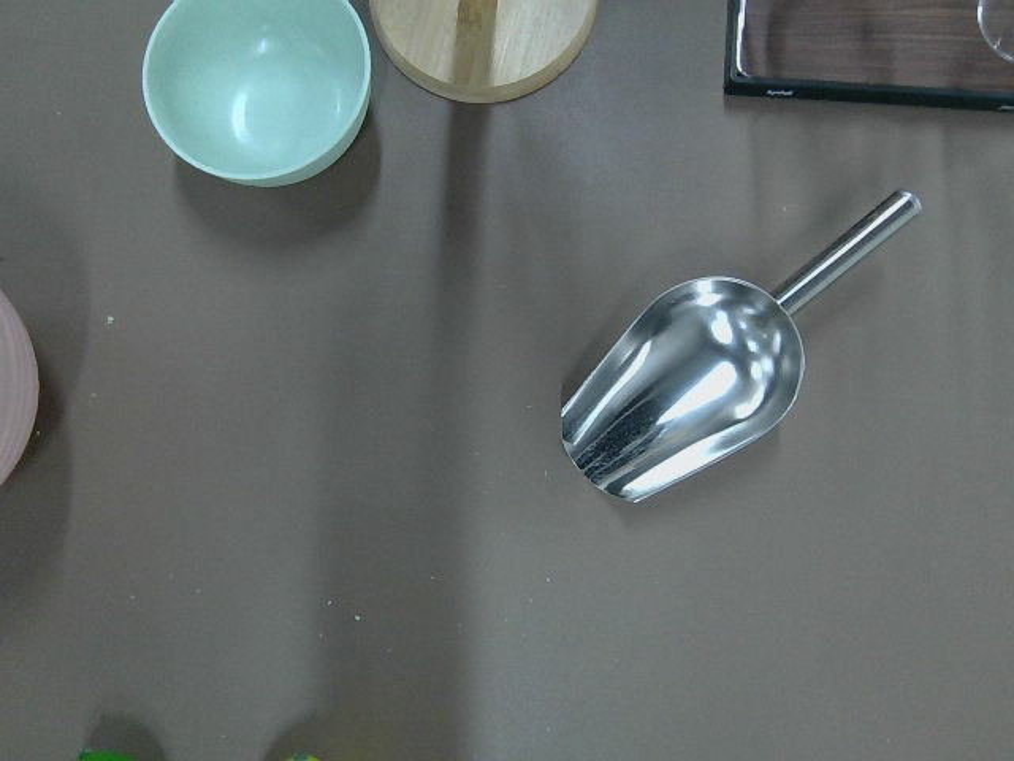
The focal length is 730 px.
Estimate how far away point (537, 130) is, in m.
0.476
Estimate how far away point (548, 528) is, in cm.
44.6
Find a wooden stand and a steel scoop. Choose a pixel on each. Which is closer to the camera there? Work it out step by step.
Wooden stand: pixel (472, 51), depth ≈ 47.3 cm
Steel scoop: pixel (702, 376), depth ≈ 42.5 cm
Compare the depths: 42.5 < 47.3
Closer to the camera: steel scoop
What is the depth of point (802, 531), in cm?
44.1
